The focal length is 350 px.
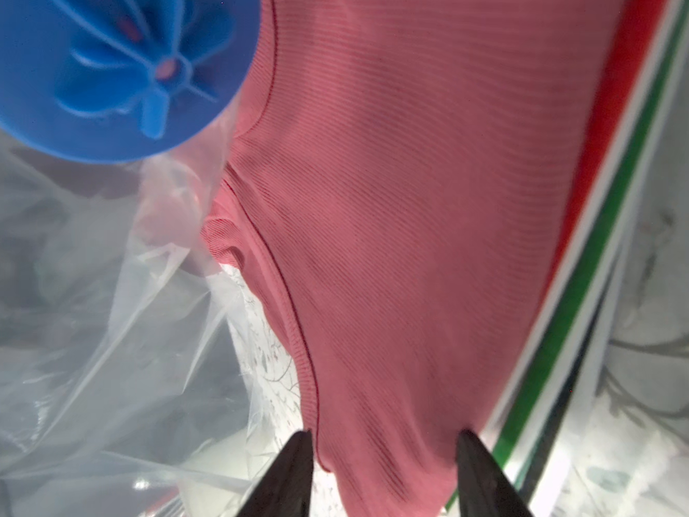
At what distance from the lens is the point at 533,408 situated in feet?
0.281

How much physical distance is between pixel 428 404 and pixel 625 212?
0.231 feet

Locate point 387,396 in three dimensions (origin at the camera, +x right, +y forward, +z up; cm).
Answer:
(1.5, 11.9, -4.4)

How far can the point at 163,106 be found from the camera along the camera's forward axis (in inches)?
2.95

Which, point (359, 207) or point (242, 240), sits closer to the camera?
point (359, 207)

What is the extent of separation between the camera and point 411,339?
10.8 centimetres

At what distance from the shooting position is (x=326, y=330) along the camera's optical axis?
0.478 feet

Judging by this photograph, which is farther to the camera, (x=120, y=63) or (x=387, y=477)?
(x=387, y=477)

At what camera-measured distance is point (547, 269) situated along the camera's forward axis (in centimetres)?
7.3

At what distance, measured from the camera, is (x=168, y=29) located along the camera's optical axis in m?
0.070

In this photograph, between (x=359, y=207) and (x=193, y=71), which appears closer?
(x=193, y=71)

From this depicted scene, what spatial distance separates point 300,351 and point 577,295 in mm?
120

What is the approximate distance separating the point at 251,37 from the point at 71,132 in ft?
0.131

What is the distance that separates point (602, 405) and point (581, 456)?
0.78 inches

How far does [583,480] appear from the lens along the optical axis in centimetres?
9.9

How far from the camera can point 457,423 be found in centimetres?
9.5

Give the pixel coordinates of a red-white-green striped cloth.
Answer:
(621, 174)

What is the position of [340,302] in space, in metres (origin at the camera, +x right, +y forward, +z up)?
(-0.001, 0.134, -0.015)
